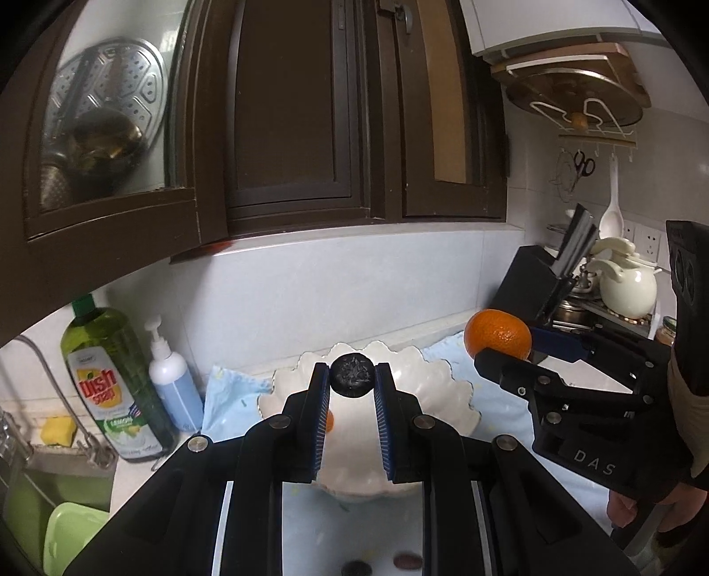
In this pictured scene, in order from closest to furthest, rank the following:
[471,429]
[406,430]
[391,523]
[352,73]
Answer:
[406,430], [391,523], [471,429], [352,73]

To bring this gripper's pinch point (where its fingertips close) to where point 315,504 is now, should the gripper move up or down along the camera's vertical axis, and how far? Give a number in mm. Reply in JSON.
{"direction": "down", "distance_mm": 196}

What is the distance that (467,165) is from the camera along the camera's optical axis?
553 mm

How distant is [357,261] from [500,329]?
12.08 inches

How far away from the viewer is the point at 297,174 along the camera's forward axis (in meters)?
0.487

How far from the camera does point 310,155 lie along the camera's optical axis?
0.484 meters

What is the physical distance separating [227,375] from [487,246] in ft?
1.900

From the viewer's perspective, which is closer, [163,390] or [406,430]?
[406,430]

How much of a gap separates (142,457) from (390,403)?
404 mm

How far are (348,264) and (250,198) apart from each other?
233 mm

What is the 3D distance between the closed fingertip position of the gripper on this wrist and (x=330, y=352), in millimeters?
323

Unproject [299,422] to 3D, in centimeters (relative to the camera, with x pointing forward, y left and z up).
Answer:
(7.7, 1.6, -3.7)

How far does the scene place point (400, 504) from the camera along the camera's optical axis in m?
0.241

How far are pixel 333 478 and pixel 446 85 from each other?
2.534ft

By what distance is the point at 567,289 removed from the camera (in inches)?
15.11

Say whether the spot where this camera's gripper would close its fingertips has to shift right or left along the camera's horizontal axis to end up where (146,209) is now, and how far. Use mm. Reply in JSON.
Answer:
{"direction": "left", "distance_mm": 203}

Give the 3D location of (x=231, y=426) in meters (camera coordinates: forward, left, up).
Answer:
(0.351, 0.180, -0.189)

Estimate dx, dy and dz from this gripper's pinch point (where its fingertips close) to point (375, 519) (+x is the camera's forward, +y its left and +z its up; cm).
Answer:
(9.4, -2.7, -20.3)

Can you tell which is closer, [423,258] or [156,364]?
[156,364]

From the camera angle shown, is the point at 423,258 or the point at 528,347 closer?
the point at 528,347

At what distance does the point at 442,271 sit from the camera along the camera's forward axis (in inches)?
20.27

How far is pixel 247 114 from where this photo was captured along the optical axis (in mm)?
401

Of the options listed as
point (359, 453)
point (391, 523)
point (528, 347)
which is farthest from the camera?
point (359, 453)

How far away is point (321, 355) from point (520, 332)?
0.364 meters

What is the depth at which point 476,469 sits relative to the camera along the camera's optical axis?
5.9cm

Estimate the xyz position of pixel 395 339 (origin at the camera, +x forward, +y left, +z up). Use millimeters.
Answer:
(510, -83, -73)

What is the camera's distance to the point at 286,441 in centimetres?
7.0
